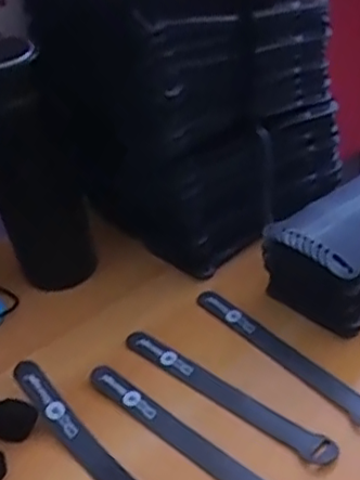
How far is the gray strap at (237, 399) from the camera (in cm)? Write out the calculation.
Edge pixels: (126, 340), (334, 460)
True size ≈ 18.3 cm
Size in the image = √((334 - 126)² + (460 - 340)²) = 240 px
Focal length ≈ 670 px
Distance = focal length × true size / size in the image = 670 × 18.3 / 240 = 51.1 cm
